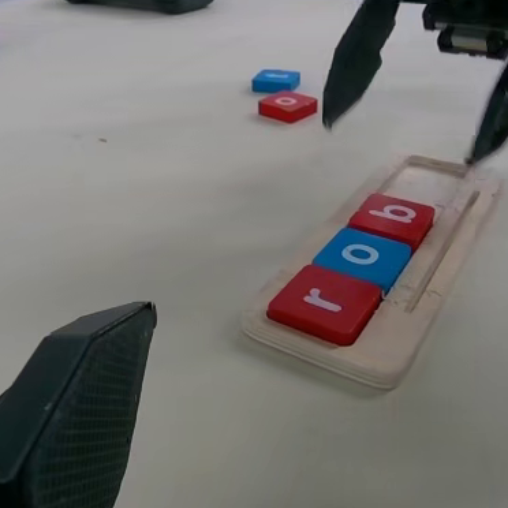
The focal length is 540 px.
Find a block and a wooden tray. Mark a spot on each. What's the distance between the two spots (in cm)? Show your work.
Block: pixel (329, 305), depth ~ 19.3 cm
Wooden tray: pixel (462, 195), depth ~ 27.7 cm
Difference across the image ~ 9.1 cm
Depth difference = 27.7 - 19.3 = 8.4 cm
Distance = sqrt(difference across the image**2 + depth difference**2) = sqrt(9.1**2 + 8.4**2) = 12.4 cm
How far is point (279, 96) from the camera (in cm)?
38.3
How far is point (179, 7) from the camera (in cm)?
62.9
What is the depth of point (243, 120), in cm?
37.5
